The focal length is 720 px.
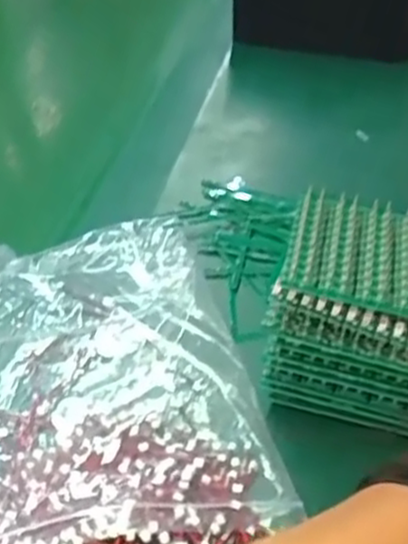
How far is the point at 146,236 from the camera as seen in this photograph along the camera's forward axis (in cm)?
50.3

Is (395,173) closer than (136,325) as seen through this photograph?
No

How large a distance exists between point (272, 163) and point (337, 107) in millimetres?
122

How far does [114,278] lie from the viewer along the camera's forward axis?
1.535ft

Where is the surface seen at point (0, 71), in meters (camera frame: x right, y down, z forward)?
(-0.324, -0.320, 1.121)

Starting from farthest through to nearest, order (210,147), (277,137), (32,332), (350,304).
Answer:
(277,137)
(210,147)
(32,332)
(350,304)

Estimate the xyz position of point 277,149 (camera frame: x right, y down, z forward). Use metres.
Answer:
(0.102, -0.171, 1.014)

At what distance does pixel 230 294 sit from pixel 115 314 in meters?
0.077

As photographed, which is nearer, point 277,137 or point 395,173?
point 277,137

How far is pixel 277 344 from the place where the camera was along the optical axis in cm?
37.0

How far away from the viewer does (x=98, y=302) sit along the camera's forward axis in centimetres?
45.3

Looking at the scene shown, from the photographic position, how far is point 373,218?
0.395m

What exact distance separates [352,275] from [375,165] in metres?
0.744

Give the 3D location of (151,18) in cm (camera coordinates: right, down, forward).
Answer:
(-10.1, -48.7, 136.8)

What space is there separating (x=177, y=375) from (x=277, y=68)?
0.560m

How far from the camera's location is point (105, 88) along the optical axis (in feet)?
4.598

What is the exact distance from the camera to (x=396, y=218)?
0.395 metres

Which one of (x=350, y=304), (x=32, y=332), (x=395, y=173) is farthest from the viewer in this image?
(x=395, y=173)

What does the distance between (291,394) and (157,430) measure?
74 millimetres

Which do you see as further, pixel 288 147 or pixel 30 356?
pixel 288 147

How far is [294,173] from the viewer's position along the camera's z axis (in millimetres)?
1073

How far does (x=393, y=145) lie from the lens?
1035mm

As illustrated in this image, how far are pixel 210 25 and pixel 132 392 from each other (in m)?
0.578
